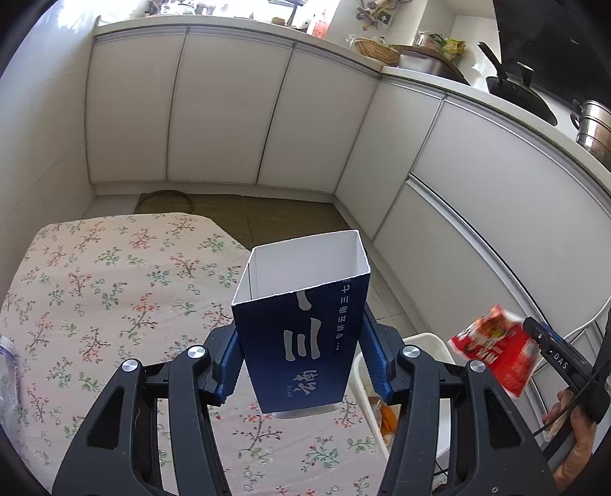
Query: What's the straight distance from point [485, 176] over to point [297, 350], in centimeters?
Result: Straight line: 65 centimeters.
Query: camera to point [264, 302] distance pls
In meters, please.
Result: 0.09 meters.
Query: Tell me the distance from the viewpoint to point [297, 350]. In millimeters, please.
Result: 100 millimeters or so.
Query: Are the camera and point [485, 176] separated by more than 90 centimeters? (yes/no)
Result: No.
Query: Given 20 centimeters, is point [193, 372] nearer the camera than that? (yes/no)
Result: Yes.
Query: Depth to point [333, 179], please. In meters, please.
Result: The camera is 1.12 meters from point [333, 179].
